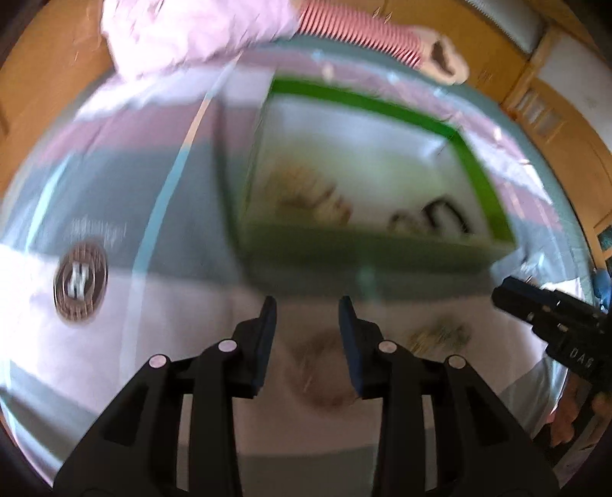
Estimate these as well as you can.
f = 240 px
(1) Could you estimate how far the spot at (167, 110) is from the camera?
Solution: Looks like 26cm.
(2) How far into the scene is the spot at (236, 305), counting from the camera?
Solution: The depth is 17cm.
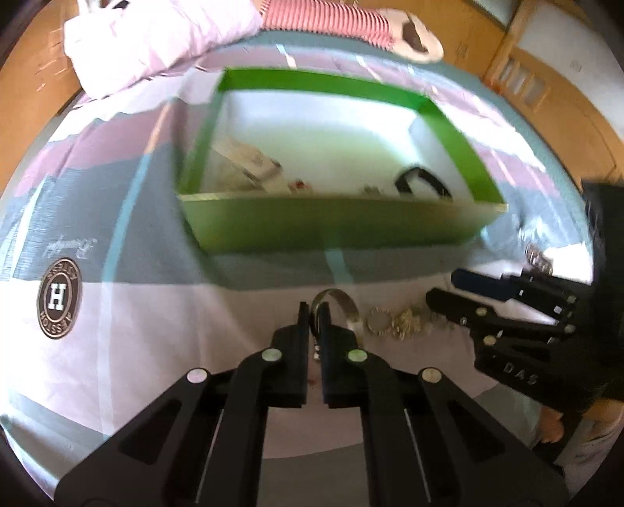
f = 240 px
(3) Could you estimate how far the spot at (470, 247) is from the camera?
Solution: Looks like 23cm.
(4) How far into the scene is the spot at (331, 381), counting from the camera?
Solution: The depth is 7cm.
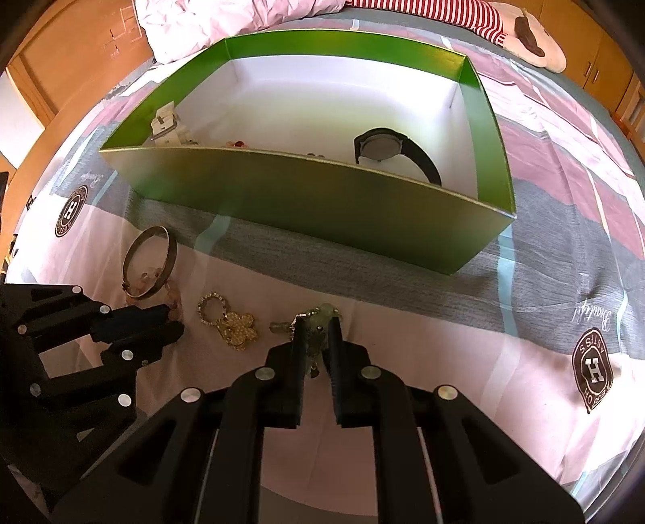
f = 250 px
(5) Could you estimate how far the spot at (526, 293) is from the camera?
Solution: Looks like 13cm.
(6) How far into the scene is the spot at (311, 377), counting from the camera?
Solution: The depth is 13cm.
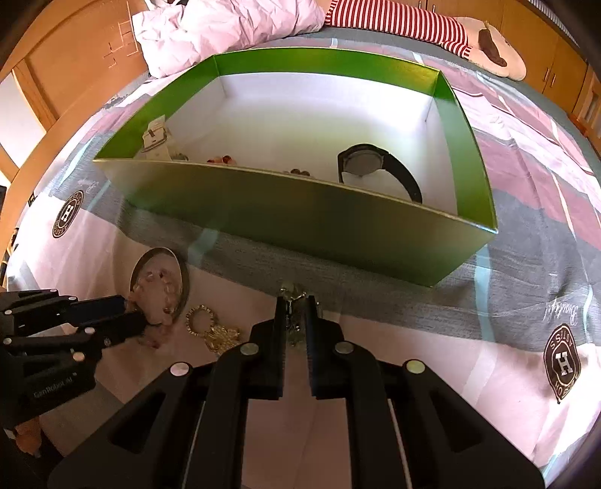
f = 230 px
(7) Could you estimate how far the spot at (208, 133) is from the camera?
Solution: Looks like 23cm.
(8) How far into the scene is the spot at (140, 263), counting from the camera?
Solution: The depth is 16cm.
